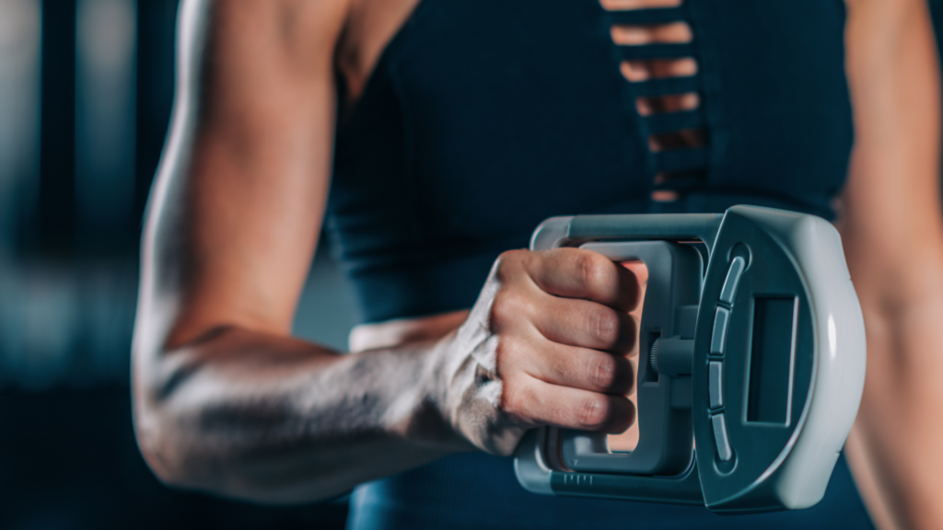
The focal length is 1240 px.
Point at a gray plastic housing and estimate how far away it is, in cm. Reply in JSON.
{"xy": [736, 364], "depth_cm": 49.2}
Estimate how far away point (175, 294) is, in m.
0.719
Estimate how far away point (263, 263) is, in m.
0.732
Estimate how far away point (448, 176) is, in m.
0.709
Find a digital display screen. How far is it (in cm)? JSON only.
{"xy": [772, 360], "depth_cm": 48.1}
